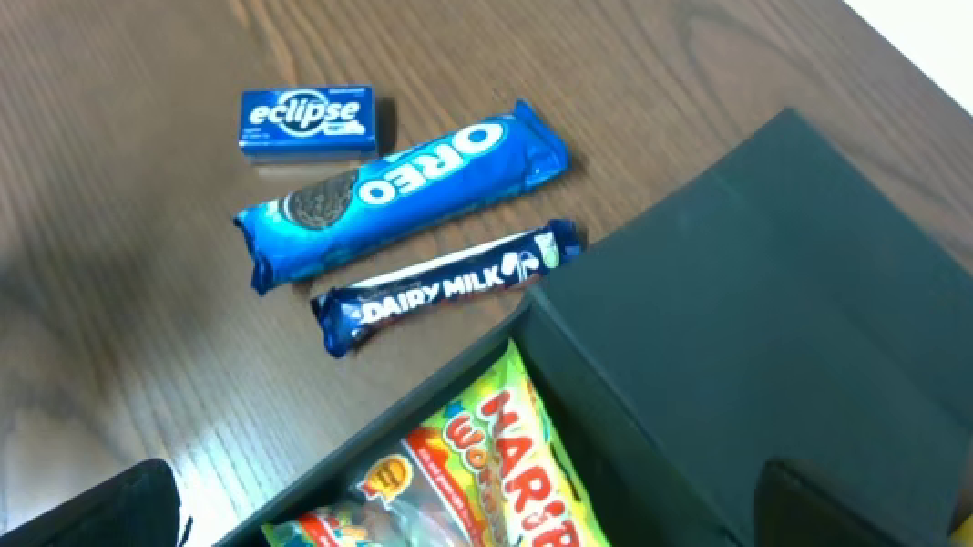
To separate the blue Oreo packet at pixel column 314, row 228 from the gripper, is it good advice to move the blue Oreo packet at pixel column 314, row 228 toward the camera image's left?
Yes
A person stands in front of the camera, facing it. Which of their hands, left or right, is nearer to the blue Oreo packet at pixel column 314, row 228?
Right
